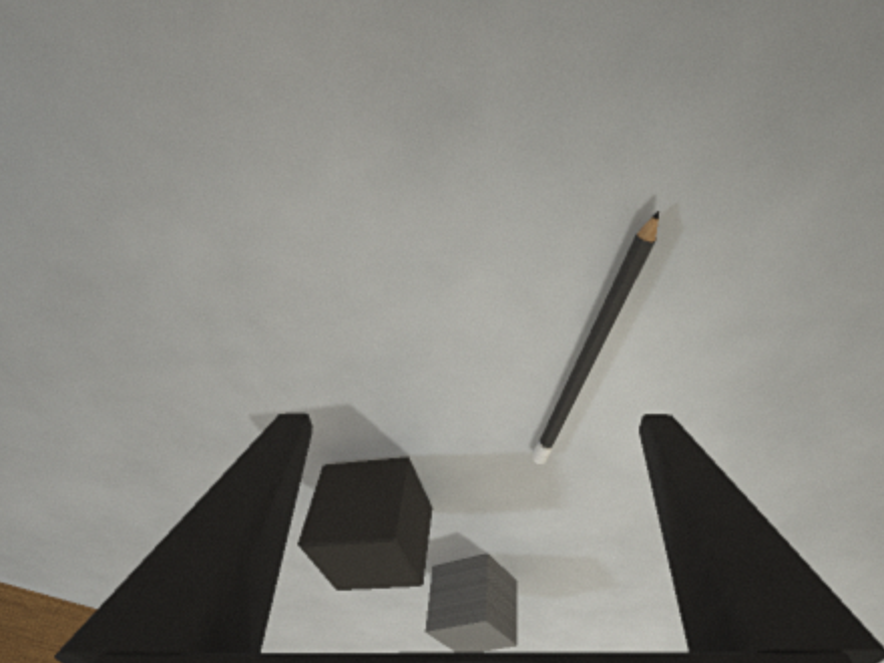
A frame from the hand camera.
| camera depth of the block located at column 473, row 605 | 31.4 cm |
| the pencil left or right of hand | right |
| the cube located at column 368, row 525 side relative to gripper (left/right) | left |
| lateral move to align with the block located at column 473, row 605 | 0.4 cm left |
